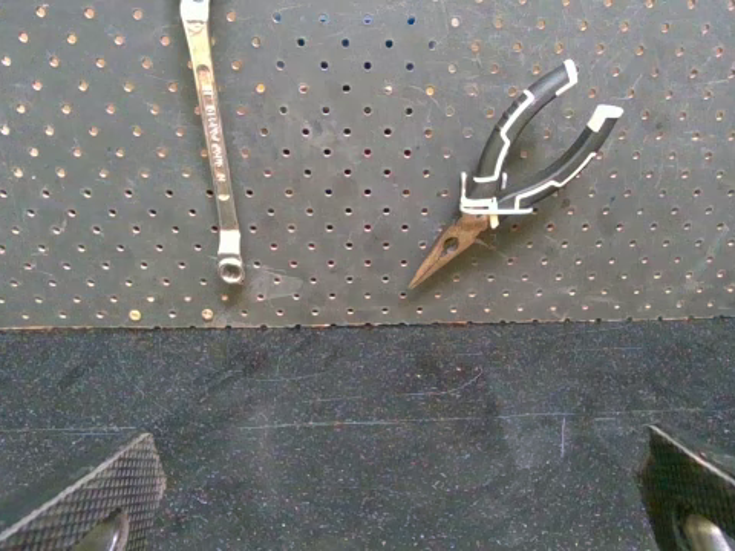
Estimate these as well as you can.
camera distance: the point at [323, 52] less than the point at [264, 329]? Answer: yes
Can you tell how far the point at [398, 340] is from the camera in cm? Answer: 36.3 cm
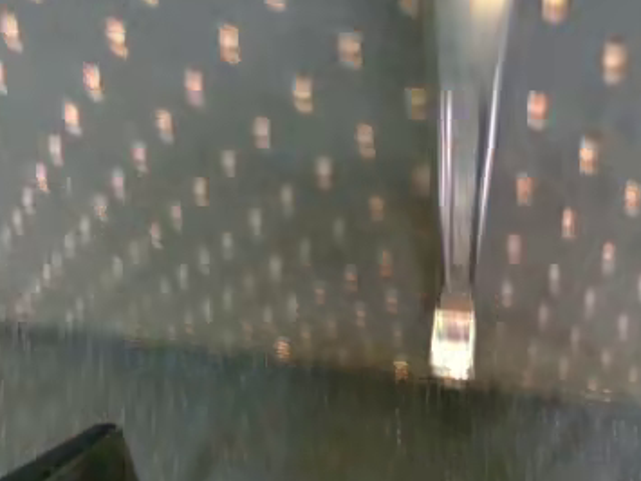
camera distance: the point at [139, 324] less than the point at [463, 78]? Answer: no
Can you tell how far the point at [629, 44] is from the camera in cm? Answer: 10.2 cm
